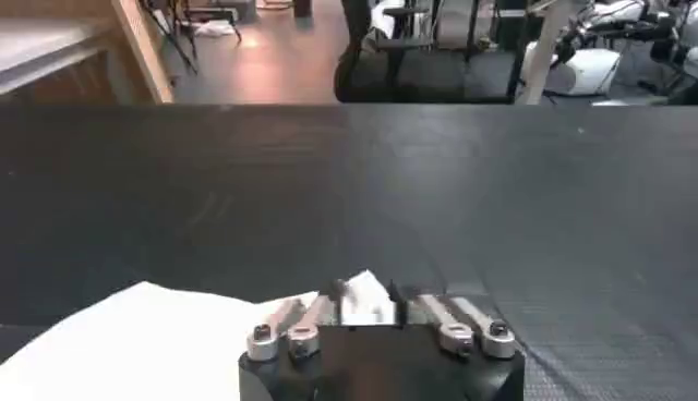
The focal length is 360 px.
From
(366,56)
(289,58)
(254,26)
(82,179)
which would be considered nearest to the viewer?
(82,179)

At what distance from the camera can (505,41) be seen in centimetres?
323.4

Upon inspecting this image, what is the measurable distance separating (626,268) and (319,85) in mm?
2768

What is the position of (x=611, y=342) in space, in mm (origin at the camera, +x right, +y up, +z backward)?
(147, -77, -203)

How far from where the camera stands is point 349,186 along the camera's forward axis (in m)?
0.327

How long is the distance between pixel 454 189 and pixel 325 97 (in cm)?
242.7

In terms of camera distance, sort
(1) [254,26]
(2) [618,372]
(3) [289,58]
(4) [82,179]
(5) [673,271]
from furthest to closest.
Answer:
(1) [254,26], (3) [289,58], (4) [82,179], (5) [673,271], (2) [618,372]

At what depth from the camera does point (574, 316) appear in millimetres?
217

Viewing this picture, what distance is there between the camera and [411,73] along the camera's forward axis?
1382mm

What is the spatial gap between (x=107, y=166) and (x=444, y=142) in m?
0.350

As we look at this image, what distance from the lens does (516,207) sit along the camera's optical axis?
297 millimetres

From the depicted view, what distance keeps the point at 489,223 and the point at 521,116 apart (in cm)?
21.0

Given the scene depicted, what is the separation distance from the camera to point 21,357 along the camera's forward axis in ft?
0.663

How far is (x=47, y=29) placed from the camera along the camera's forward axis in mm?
917

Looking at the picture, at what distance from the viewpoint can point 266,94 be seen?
271.2 cm

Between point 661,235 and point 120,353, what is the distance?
0.375m

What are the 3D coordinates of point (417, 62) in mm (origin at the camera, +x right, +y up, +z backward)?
(258, 582, -1448)

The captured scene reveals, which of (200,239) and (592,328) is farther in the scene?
(200,239)

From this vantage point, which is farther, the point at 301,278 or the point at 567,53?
the point at 567,53

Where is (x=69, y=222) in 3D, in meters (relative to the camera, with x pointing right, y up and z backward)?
(-0.237, -0.013, -0.299)

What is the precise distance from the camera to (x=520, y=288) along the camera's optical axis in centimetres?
23.5

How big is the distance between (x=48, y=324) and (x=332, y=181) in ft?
0.740

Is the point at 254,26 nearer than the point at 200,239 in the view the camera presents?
No
